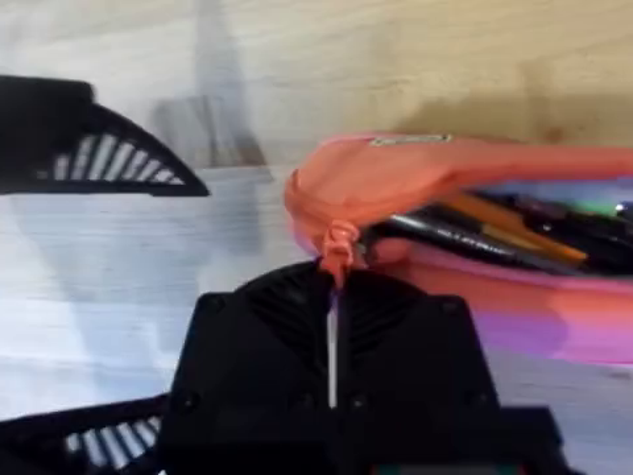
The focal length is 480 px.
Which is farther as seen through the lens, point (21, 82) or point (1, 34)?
point (1, 34)

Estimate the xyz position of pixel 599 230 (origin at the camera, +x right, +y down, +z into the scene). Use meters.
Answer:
(0.125, -0.003, 0.211)

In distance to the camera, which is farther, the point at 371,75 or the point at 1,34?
the point at 1,34

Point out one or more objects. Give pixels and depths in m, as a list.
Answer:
- open pink bag (520, 264): 0.218 m

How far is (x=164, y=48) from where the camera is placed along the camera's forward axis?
12.07 inches

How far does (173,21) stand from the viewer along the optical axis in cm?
30.2

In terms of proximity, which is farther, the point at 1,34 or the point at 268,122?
the point at 1,34

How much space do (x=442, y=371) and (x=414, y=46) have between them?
0.198 metres

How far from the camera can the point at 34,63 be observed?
33.7 cm

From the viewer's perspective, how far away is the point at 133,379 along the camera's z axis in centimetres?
34.7

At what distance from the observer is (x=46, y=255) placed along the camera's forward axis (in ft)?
1.167

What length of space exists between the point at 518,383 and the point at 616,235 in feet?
0.335

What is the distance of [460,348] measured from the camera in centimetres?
12.7

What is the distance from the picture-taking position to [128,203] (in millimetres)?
329

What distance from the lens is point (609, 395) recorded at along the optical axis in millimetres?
254

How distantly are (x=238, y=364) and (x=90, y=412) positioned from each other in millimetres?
121

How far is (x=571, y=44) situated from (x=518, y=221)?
9.8 cm

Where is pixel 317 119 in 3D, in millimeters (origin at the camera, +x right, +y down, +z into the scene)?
(0, -69, 282)
